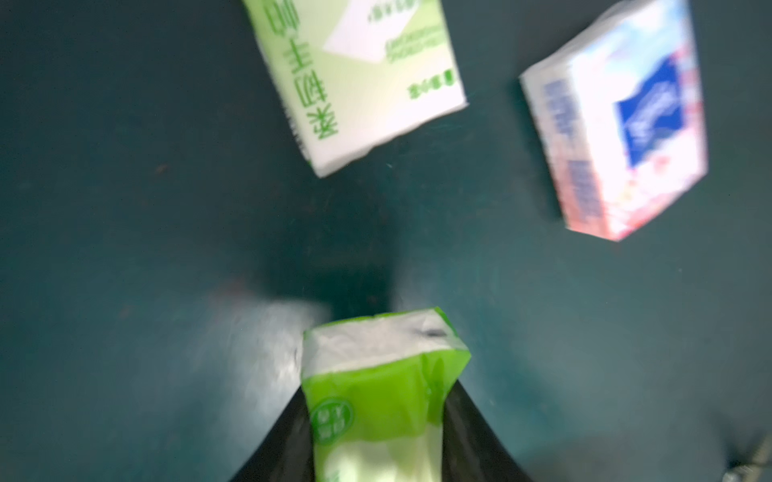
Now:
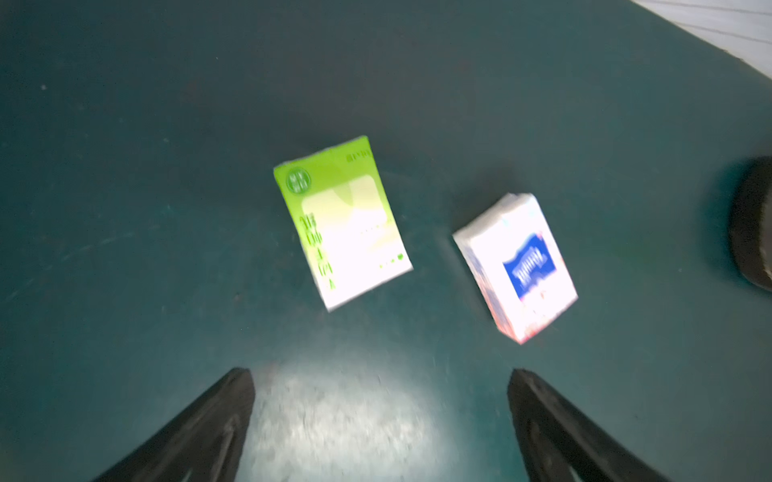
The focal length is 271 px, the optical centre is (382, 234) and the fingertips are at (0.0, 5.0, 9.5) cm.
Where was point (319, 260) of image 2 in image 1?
[295, 69]
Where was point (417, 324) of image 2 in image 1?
[456, 220]
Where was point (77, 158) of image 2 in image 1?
out of view
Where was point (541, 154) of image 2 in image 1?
out of view
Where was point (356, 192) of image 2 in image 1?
out of view
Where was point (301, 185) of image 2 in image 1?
out of view
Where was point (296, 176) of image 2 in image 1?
out of view
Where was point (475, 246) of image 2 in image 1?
[575, 72]
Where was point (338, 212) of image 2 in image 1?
out of view
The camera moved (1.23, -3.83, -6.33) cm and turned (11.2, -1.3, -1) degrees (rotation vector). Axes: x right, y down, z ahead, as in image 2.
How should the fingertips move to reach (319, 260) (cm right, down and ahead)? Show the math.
Same point in image 1: (295, 69)
Lens distortion: small
Corrected for the turn = (295, 69) rotated by (-11.2, 1.3, 1) degrees = (311, 134)
Shift in y = 134 - 260 = -126 px
Pixels from centre = 134 - 234 = -100 px
Depth = (focal length × move down - pixels from centre × move ahead) / shift = (271 × (-3.83) - (-100) × (-6.33)) / (-126) = (-1037.93 - 633) / (-126) = -1670.93 / (-126) = 13.3 cm
Right of the camera = (x - centre x) × depth / focal length = (319 - 382) × 13.3 / 271 = -3.1 cm
Down from the camera = (y - centre y) × depth / focal length = (260 - 234) × 13.3 / 271 = 1.3 cm
Offset = (right, down, depth) - fingertips = (-3.1, 1.3, 13.3) - (0.0, 5.0, 9.5) = (-3.1, -3.7, 3.8) cm
Between the fingers? no
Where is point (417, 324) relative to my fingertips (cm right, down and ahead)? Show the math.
Same point in image 1: (456, 220)
Lens distortion: small, but non-square pixels can throw off triangulation
Depth ≈ 18.1 cm
Right of the camera ≈ 2.3 cm
Down from the camera ≈ 5.7 cm
Offset = (right, down, depth) - fingertips = (2.3, 5.7, 18.1) - (0.0, 5.0, 9.5) = (2.3, 0.7, 8.6) cm
Between the fingers? no
